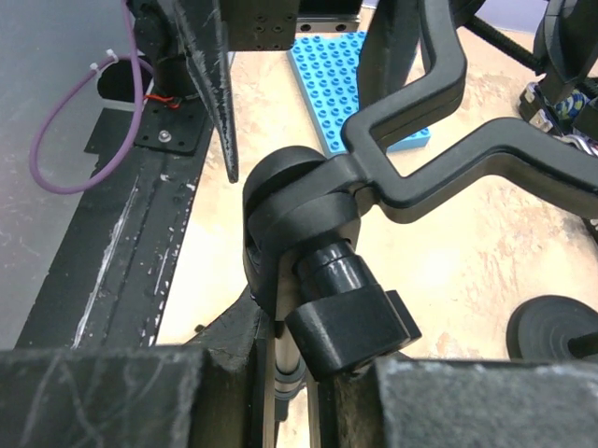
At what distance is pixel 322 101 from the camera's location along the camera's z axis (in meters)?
0.491

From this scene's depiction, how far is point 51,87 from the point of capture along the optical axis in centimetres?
47.4

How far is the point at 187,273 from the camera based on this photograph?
390 mm

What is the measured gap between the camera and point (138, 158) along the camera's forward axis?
0.442 metres

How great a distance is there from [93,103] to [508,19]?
63.2cm

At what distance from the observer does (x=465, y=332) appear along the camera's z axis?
1.276ft

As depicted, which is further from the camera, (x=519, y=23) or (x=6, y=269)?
(x=519, y=23)

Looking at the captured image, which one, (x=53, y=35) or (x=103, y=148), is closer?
(x=103, y=148)

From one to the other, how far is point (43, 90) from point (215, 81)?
0.403m

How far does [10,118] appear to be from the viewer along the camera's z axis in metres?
0.448

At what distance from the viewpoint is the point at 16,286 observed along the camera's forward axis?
1.182 ft

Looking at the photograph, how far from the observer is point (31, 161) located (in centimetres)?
42.4

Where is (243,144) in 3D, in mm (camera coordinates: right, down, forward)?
(-65, -92, 472)

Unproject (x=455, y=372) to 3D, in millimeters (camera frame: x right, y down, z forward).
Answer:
(14, 13, 36)

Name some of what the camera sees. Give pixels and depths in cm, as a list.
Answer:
- blue studded plate (332, 84): 50.6 cm

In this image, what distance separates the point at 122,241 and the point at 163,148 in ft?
0.377

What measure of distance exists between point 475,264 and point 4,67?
589mm

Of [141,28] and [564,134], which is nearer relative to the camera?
[141,28]
